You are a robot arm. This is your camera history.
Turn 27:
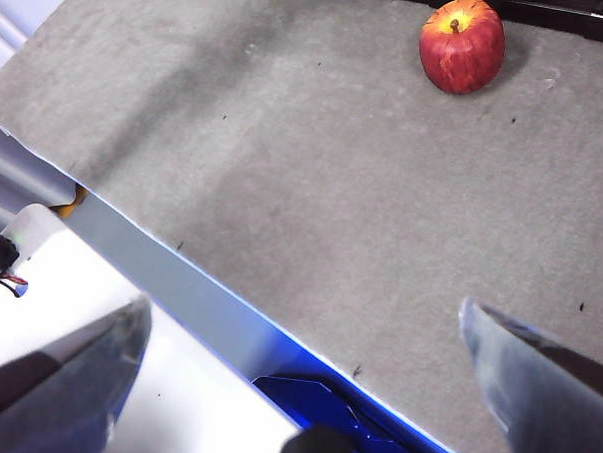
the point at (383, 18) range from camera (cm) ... 49
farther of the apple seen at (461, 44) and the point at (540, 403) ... apple seen at (461, 44)
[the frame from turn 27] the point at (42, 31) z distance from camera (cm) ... 76
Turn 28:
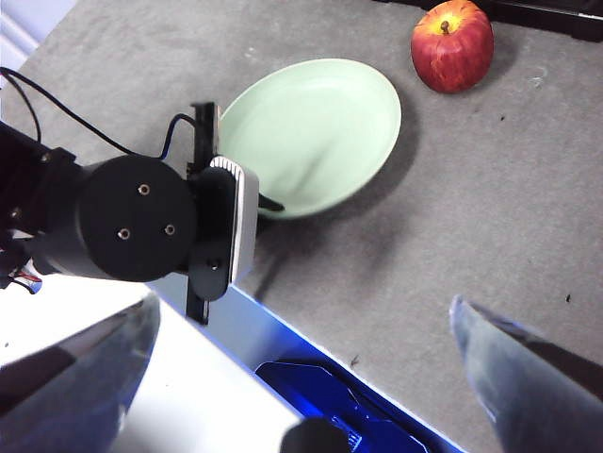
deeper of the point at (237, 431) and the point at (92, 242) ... point at (237, 431)
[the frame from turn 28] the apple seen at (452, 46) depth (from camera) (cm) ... 35
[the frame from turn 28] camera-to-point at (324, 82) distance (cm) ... 46
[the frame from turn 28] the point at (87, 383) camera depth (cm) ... 9
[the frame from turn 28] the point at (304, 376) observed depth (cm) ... 102
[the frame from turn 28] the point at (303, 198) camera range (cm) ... 42
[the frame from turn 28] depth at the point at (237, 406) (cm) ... 35
